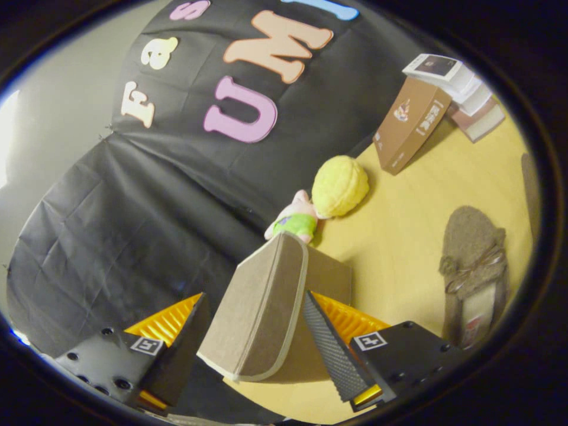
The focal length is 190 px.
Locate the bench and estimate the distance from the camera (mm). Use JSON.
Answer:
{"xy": [407, 231], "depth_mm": 194}

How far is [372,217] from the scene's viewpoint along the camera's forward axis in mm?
266

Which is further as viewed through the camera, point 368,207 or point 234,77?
point 234,77

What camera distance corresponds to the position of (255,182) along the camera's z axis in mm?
855

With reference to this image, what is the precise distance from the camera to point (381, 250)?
0.706 ft

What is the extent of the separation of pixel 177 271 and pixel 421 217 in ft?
2.759

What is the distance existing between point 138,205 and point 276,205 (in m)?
0.682

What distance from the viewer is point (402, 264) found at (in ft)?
0.573

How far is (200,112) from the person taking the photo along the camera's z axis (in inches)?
26.06

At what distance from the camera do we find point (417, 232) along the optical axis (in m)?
0.179

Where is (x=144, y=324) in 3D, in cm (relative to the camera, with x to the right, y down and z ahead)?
(-7.4, 7.0, 6.7)

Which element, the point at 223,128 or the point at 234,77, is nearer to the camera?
the point at 234,77

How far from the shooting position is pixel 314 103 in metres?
0.564

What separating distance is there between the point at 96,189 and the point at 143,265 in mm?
567

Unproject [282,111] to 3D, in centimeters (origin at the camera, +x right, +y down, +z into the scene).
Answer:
(0.7, -41.8, 61.1)

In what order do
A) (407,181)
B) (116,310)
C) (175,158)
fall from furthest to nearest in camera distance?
1. (175,158)
2. (116,310)
3. (407,181)

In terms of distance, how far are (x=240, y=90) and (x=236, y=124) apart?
0.164m

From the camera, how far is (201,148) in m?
0.793
